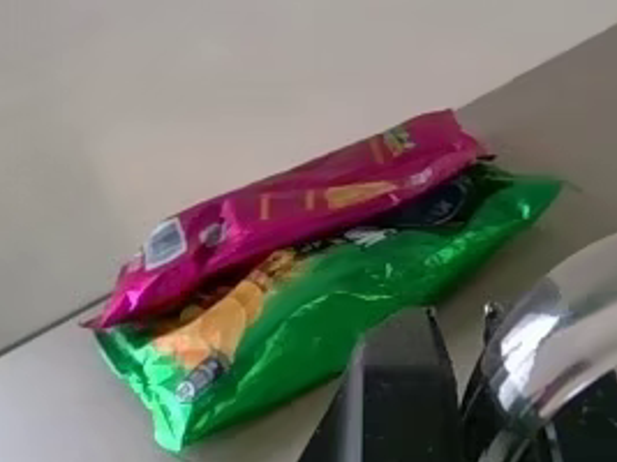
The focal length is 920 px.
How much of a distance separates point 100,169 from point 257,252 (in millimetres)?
259

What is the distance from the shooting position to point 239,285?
0.386 meters

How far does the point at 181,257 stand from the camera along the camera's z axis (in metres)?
0.413

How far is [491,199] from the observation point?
1.268ft

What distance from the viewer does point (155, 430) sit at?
0.346 meters

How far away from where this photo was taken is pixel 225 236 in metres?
0.419

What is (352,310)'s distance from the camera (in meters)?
0.352

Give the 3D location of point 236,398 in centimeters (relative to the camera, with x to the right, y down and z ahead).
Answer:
(-2.6, 6.2, 33.7)

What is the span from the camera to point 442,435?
6.8 centimetres

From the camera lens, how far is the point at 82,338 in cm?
45.1

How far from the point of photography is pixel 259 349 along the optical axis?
13.60 inches

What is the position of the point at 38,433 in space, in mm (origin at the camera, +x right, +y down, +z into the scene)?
(-112, 85, 383)

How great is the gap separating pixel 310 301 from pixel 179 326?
7.4cm

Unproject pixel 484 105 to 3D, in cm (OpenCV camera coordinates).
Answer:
(11.2, -8.0, 57.4)
